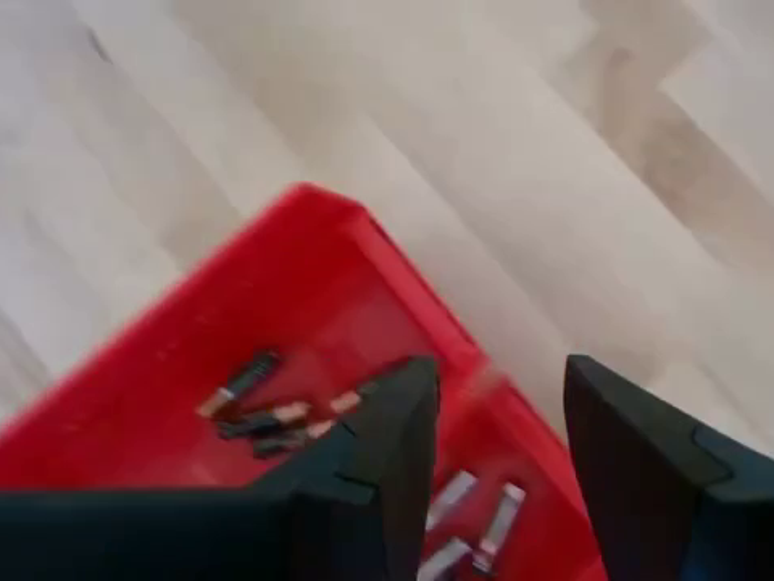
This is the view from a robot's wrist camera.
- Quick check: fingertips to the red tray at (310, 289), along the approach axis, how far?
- 0.164 meters
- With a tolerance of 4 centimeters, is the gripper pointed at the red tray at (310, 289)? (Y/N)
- N
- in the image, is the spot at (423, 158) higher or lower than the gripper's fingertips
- higher
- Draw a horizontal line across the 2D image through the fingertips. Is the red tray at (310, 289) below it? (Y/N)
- N
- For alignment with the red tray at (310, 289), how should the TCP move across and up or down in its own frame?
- left by 0.088 meters and down by 0.042 meters
